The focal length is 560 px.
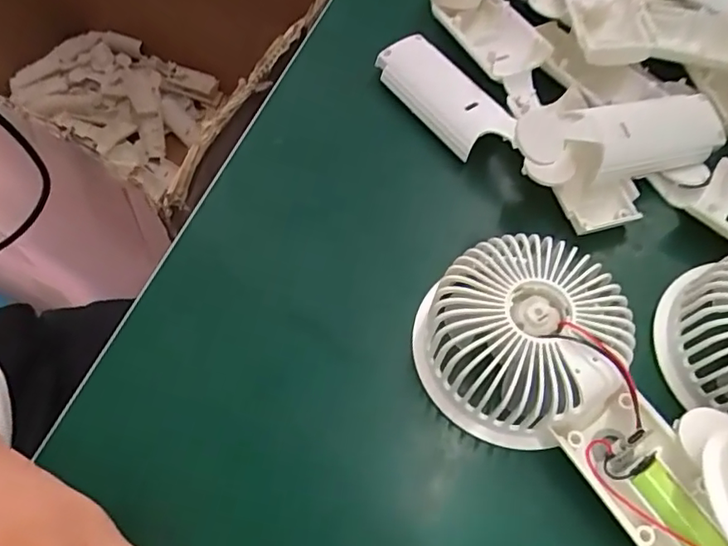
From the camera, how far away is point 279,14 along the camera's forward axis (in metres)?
0.687

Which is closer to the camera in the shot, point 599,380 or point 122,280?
point 599,380

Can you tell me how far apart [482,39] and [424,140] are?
0.272ft

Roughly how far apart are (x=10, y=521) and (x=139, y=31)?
88.4 cm

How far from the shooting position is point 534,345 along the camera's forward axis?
0.715 feet

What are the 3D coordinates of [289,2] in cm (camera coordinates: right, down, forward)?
(-8.5, -31.2, 64.8)

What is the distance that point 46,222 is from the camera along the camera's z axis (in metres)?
0.578

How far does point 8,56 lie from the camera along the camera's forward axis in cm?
96.1

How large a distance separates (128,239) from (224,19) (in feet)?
1.351

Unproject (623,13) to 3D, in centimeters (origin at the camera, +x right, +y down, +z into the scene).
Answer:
(14.6, -14.6, 31.7)

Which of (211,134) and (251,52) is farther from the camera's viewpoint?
(251,52)

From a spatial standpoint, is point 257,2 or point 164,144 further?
point 164,144

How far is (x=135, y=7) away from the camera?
33.69 inches

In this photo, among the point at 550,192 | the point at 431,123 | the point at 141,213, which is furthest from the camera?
the point at 141,213

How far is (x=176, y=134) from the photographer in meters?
0.952

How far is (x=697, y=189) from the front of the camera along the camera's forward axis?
0.971 feet

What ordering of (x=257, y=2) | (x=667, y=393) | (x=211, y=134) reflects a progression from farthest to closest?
(x=257, y=2), (x=211, y=134), (x=667, y=393)

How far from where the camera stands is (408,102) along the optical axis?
32.0 centimetres

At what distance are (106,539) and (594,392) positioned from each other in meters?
0.183

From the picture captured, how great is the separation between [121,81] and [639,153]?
0.884 m

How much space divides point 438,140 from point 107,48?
2.766 ft

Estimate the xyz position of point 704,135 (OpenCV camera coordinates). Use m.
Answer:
(0.176, -0.071, 0.291)

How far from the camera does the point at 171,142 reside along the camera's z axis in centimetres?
94.8
